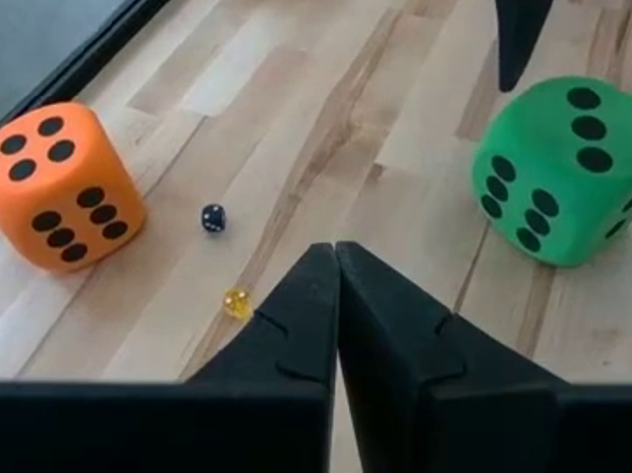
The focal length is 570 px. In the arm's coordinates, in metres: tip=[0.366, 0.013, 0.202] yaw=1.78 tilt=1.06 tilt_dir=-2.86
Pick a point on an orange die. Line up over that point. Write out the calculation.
Orange die: pixel (63, 199)
Spot straight below the gripper: below the picture
Offset right in the picture: about -0.162 m
Offset up in the picture: about 0.145 m
Picture right, in the arm's axes = (cos(yaw), sin(yaw)) = (cos(1.78), sin(1.78)) = (-0.208, 0.978)
Picture up, in the arm's axes = (-sin(yaw), cos(yaw)) = (-0.978, -0.208)
Move = offset right * picture right + offset up * picture up = -0.162 * (-0.208, 0.978) + 0.145 * (-0.978, -0.208) = (-0.108, -0.189) m
New position = tip + move = (0.366, 0.013) + (-0.108, -0.189) = (0.258, -0.176) m
Length of the move = sqrt((-0.108)^2 + (-0.189)^2) = 0.218 m
Lined up before the move (within 0.02 m)? 0.218 >= 0.02, so no
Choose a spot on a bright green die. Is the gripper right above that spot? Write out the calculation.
Bright green die: pixel (568, 182)
Spot straight below the gripper: below the picture
Offset right in the picture: about 0.115 m
Offset up in the picture: about 0.122 m
Picture right, in the arm's axes = (cos(yaw), sin(yaw)) = (cos(1.78), sin(1.78)) = (-0.208, 0.978)
Picture up, in the arm's axes = (-sin(yaw), cos(yaw)) = (-0.978, -0.208)
Move = offset right * picture right + offset up * picture up = 0.115 * (-0.208, 0.978) + 0.122 * (-0.978, -0.208) = (-0.143, 0.087) m
New position = tip + move = (0.366, 0.013) + (-0.143, 0.087) = (0.223, 0.100) m
Length of the move = sqrt((-0.143)^2 + 0.087^2) = 0.167 m
Lined up (within 0.02 m)? 0.167 >= 0.02, so no
